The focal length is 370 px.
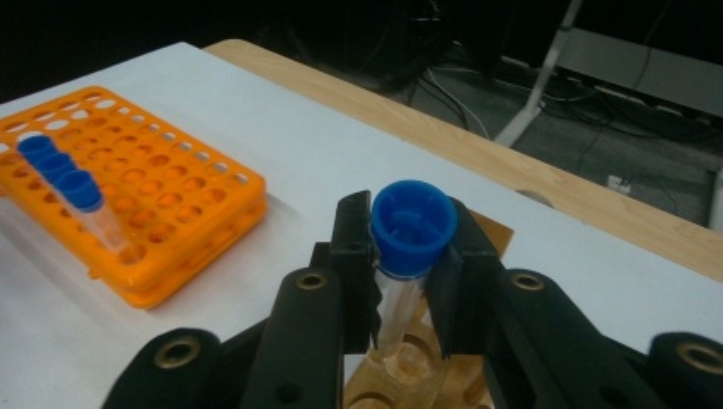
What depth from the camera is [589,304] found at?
28.8cm

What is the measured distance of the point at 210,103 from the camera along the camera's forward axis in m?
0.453

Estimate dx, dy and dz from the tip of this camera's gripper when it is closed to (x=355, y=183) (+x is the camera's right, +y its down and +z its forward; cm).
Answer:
(-1.4, -2.7, 25.5)

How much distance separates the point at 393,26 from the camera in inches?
57.96

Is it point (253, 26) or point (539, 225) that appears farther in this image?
point (253, 26)

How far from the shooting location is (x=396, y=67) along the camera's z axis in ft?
5.299

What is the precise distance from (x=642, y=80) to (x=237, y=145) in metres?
1.542

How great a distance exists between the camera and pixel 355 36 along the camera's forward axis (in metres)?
1.509

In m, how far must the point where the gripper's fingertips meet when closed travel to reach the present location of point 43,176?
0.195

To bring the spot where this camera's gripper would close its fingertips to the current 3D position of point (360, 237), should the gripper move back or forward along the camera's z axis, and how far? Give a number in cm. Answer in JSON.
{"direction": "back", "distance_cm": 3.3}

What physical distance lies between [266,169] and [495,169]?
255mm

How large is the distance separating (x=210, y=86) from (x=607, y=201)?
494 millimetres

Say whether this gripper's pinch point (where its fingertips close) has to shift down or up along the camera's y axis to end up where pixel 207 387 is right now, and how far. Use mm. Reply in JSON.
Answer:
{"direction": "down", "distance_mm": 19}

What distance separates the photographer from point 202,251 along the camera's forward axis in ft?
0.898

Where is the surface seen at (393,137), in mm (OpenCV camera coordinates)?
(37, -76, 425)

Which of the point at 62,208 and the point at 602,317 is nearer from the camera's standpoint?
the point at 62,208

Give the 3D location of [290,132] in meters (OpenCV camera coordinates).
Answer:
(-0.080, -0.082, 0.421)

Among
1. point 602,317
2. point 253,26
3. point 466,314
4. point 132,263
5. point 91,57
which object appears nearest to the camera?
point 466,314

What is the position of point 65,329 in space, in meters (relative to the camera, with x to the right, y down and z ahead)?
(-0.200, 0.085, 0.249)

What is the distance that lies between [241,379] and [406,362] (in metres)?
0.115

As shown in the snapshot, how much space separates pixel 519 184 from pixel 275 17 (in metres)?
1.408

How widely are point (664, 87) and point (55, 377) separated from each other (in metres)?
1.753

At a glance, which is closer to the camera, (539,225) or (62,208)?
(62,208)

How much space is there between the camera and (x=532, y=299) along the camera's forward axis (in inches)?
2.52

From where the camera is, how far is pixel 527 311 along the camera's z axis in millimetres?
61

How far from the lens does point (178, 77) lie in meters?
0.492

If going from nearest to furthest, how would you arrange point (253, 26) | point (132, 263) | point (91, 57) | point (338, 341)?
point (338, 341)
point (132, 263)
point (91, 57)
point (253, 26)
